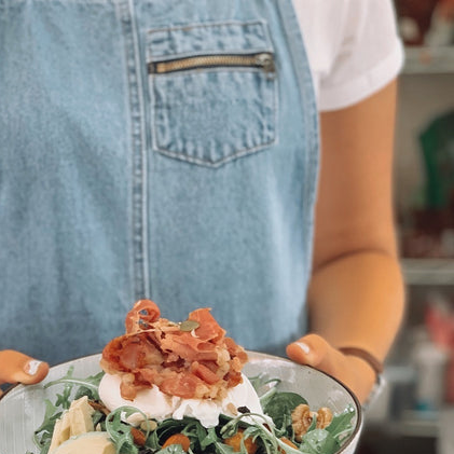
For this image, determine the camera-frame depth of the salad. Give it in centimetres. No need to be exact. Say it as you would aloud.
Seventy-seven centimetres

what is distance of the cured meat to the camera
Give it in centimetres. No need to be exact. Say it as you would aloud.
Seventy-eight centimetres

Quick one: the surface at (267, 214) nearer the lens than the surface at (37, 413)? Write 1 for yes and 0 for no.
0

